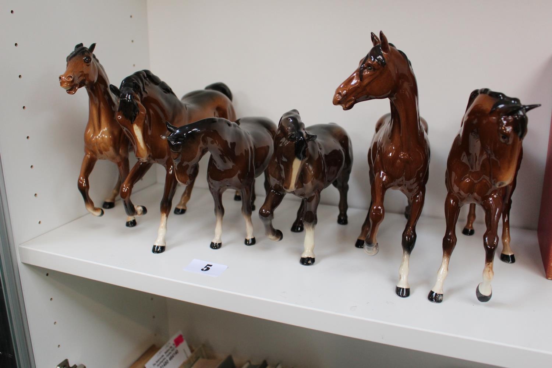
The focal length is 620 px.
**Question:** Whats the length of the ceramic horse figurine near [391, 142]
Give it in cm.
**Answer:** 28.0

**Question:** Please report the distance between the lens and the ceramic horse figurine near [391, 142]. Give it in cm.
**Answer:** 66.2

